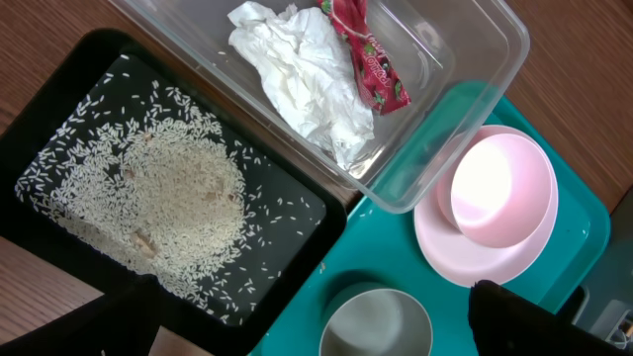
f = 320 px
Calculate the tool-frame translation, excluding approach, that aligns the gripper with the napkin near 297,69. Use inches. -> It's 0.7 in left and 1.3 in up.
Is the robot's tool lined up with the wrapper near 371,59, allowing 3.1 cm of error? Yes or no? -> No.
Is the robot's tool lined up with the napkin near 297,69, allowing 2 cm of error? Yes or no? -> No.
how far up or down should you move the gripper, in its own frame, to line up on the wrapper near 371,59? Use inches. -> You'd move 1.7 in up.
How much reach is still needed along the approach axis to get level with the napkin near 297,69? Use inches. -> It's 9.2 in.
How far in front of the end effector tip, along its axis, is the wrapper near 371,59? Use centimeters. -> That'd be 22.8 cm.
